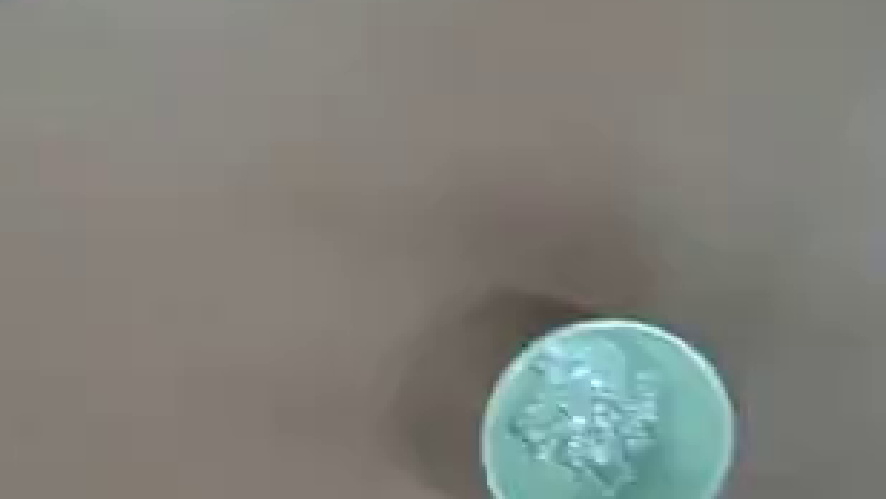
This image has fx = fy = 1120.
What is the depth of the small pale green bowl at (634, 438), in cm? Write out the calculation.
True size ≈ 12.0 cm
Opposite edges: (483, 438), (732, 438)
Size in pixels = 732 - 483 = 249 px
Depth = focal length * true size / size in pixels = 1120 * 12.0 / 249 = 54.0 cm
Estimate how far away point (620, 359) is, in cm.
56.4
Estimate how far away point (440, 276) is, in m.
0.577
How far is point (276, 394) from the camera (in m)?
0.592
